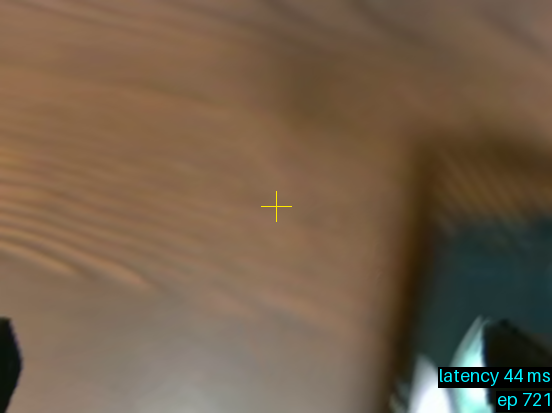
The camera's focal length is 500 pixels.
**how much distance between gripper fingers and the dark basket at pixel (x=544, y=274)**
31.2 centimeters.

